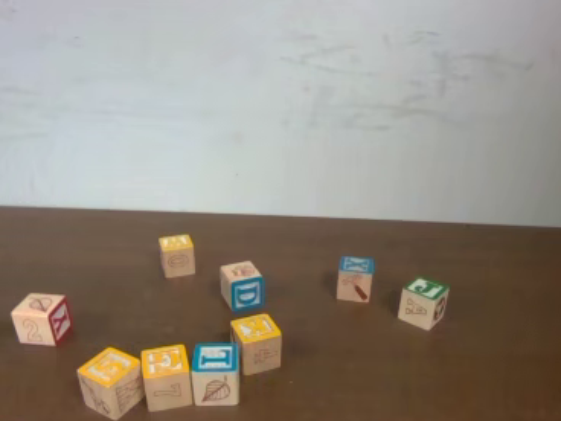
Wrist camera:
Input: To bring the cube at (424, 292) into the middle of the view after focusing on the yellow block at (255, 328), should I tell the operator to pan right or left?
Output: Right.
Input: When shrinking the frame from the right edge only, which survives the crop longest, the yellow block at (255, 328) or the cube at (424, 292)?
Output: The yellow block.
